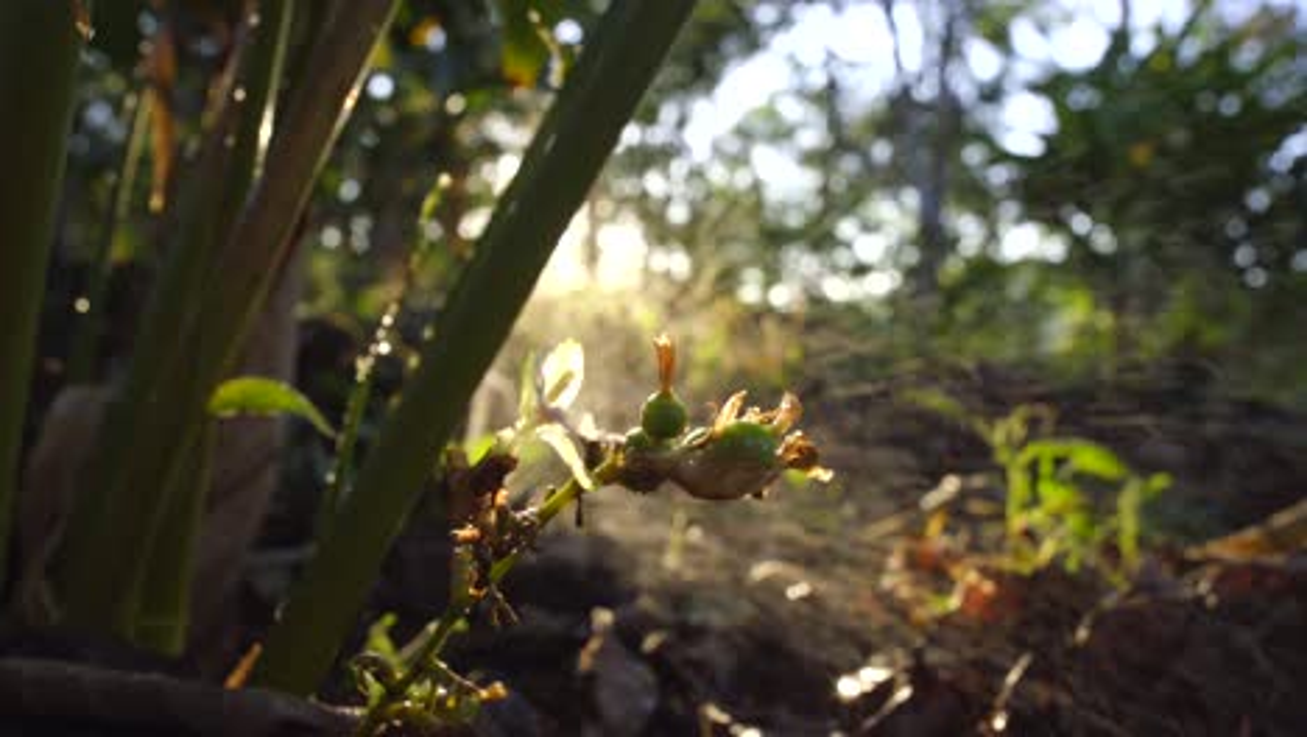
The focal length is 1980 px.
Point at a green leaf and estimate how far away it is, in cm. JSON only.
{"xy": [266, 400], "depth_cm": 58.6}
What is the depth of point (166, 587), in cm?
61.7
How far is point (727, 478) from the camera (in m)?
0.45
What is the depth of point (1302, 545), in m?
0.73
